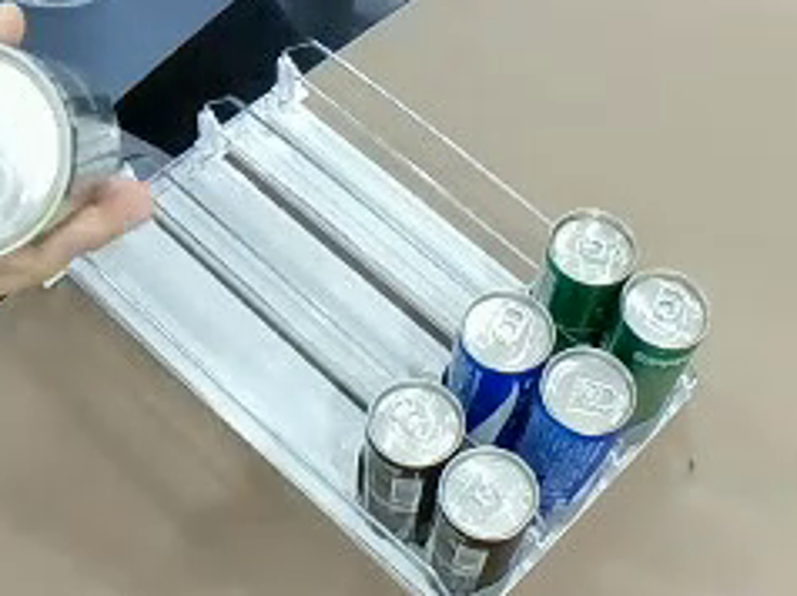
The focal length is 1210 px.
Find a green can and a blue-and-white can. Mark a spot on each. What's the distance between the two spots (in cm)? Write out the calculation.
Green can: at (658, 336), depth ≈ 64.8 cm
Blue-and-white can: at (507, 336), depth ≈ 63.7 cm
Offset across the image ≈ 8.3 cm
Depth offset = 64.8 - 63.7 = 1.1 cm
Distance = sqrt(offset across the image^2 + depth offset^2) = sqrt(8.3^2 + 1.1^2) = 8.4 cm
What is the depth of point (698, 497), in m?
0.77
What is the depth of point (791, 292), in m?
0.85
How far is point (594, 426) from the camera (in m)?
0.62
